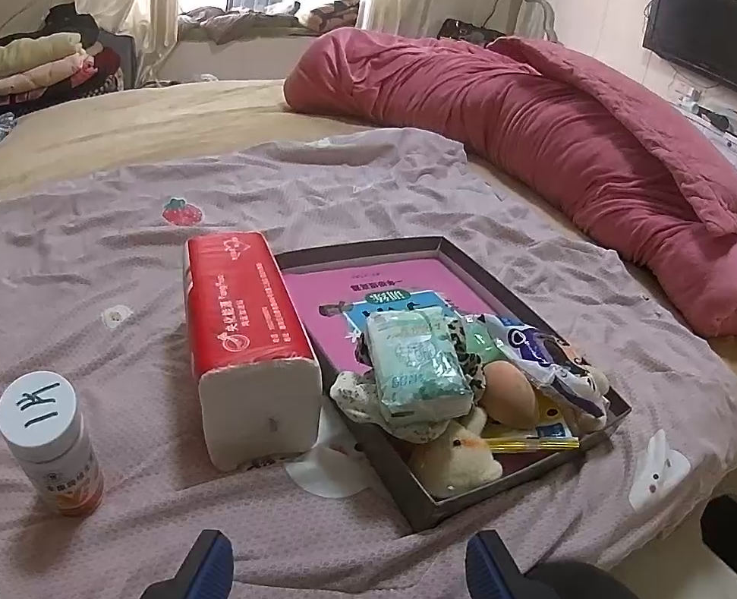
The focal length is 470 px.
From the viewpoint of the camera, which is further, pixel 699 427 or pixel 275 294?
pixel 699 427

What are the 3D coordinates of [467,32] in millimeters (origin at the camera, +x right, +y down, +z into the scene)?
(730, -2067, 3060)

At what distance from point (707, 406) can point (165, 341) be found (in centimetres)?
58.4

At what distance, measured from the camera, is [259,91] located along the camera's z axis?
1.494 meters

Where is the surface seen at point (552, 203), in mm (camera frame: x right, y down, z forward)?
(367, -211, 887)

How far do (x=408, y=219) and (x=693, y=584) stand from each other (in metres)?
0.960

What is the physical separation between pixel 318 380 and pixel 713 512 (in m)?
0.227

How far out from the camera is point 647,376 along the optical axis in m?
0.452

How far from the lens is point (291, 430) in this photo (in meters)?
0.298

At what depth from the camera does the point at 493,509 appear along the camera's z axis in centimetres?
28.4

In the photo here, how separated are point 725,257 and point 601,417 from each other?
0.430 metres

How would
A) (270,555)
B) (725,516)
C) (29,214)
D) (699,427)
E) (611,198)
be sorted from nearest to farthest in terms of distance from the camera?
(725,516)
(270,555)
(699,427)
(29,214)
(611,198)

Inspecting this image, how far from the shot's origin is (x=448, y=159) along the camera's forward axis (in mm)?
911

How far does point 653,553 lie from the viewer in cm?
75.7

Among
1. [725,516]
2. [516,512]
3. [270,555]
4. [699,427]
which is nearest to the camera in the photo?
[725,516]

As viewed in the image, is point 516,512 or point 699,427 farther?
point 699,427

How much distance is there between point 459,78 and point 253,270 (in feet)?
3.051

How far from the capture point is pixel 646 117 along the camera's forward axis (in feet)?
2.217

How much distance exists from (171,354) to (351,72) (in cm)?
101.4

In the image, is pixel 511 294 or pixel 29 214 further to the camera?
pixel 29 214

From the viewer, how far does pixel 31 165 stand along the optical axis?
31.82 inches

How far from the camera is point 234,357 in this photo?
261mm

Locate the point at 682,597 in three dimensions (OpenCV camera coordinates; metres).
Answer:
(0.689, 0.574, 0.668)
